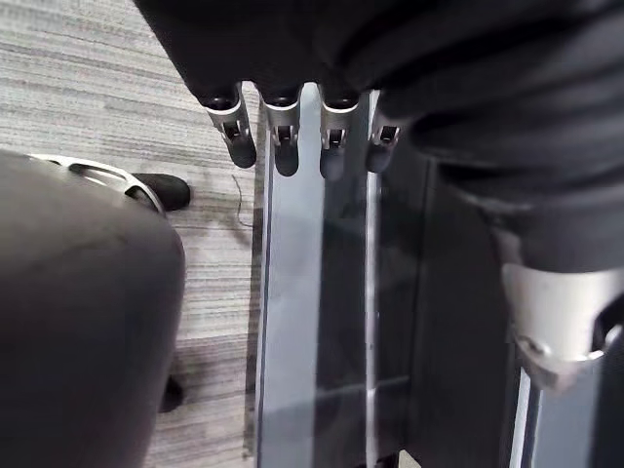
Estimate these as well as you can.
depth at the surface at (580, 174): 6.0 cm
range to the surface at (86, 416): 9.3 cm
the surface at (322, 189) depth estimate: 52.3 cm
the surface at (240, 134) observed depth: 13.2 cm
